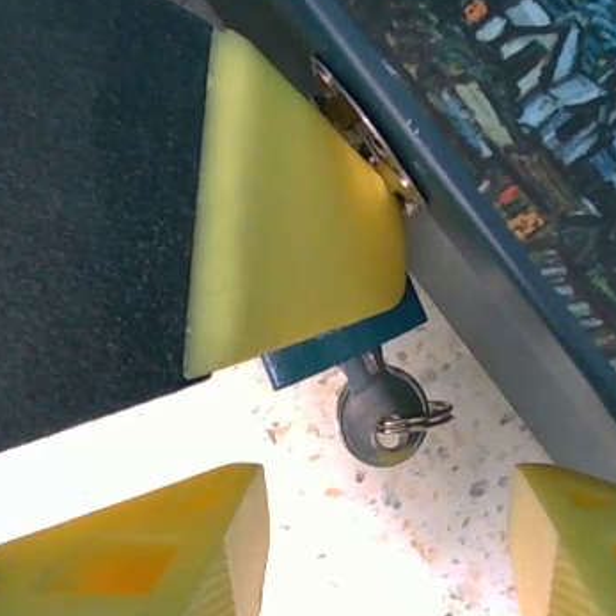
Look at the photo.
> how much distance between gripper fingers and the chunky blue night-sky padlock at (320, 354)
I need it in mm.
22 mm
